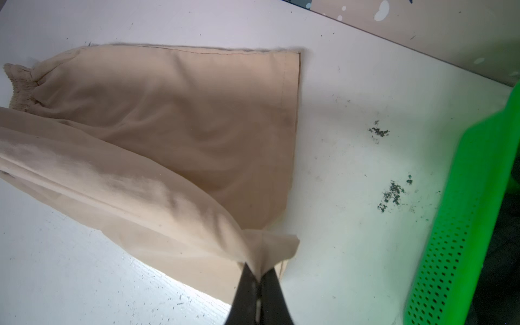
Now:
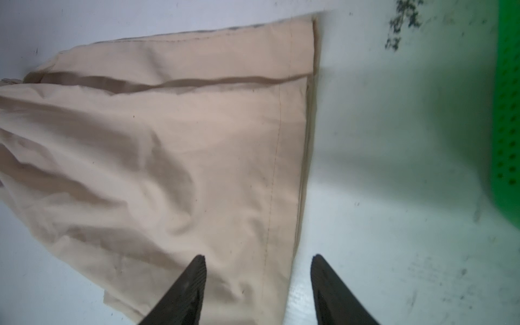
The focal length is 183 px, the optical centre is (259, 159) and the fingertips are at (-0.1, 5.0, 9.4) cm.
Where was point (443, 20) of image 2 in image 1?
[410, 208]
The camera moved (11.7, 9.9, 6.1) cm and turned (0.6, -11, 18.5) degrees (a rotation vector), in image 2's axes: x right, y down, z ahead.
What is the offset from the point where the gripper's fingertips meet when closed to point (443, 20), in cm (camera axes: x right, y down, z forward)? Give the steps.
Match in image 1: (410, 208)
Lens distortion: small, but non-square pixels can throw off triangulation
Estimated depth ≈ 15.4 cm
Right of the camera ≈ 15.6 cm
Down from the camera ≈ -11.0 cm
Offset = (right, down, depth) - fingertips = (15.6, -11.0, 15.4) - (-0.1, 5.0, 9.4) = (15.7, -16.0, 6.0) cm
Between the fingers? no
